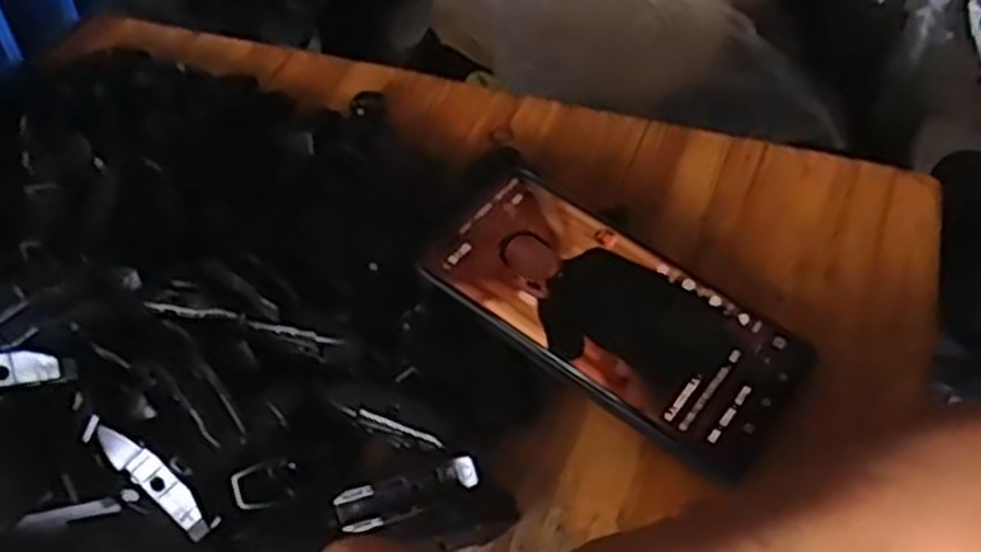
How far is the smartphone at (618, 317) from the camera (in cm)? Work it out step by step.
Edges: (455, 218), (777, 424)
Actual size across the view ~ 16.2 cm
Size in pixels = sqrt((777 - 455)**2 + (424 - 218)**2) = 382 px
Focal length ~ 930 px
Distance = focal length * actual size / size in pixels = 930 * 16.2 / 382 = 39.4 cm
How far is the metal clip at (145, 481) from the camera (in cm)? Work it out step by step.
Edges: (95, 425), (208, 531)
Actual size across the view ~ 5.4 cm
Size in pixels = sqrt((208 - 95)**2 + (531 - 425)**2) = 155 px
Distance = focal length * actual size / size in pixels = 930 * 5.4 / 155 = 32.4 cm
